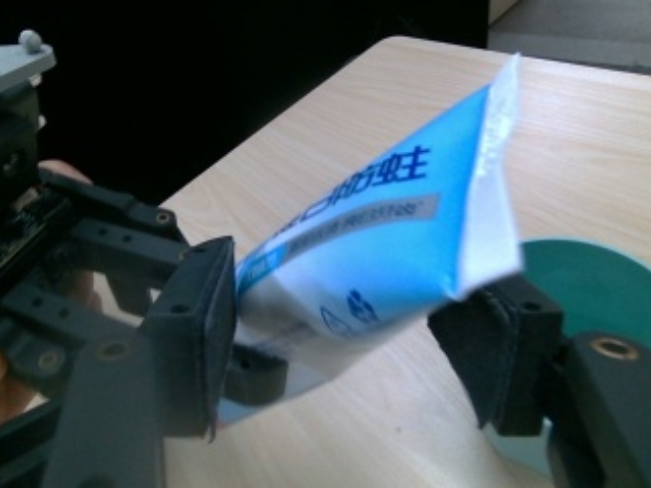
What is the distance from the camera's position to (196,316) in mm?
75

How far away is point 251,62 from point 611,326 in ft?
3.98

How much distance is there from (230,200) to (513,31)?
1.68 metres

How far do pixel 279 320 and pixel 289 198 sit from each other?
1.129 ft

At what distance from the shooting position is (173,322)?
7.4cm

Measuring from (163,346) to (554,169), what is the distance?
1.211 ft

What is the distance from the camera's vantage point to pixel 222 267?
104 millimetres

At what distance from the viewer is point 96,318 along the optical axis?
13.4 cm

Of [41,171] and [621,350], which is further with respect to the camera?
[41,171]

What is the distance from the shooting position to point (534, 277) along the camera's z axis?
0.737ft

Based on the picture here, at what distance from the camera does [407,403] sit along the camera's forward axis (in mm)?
281

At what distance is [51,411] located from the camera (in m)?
0.07

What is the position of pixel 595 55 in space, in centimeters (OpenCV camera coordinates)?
(86.9, -61.0, 148.5)

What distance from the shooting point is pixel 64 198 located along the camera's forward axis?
156 mm

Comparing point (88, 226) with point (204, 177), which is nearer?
point (88, 226)

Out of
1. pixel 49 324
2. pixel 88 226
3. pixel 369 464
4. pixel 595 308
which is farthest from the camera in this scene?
pixel 369 464

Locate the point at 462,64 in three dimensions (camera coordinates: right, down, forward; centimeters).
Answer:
(15.4, -20.4, 51.0)
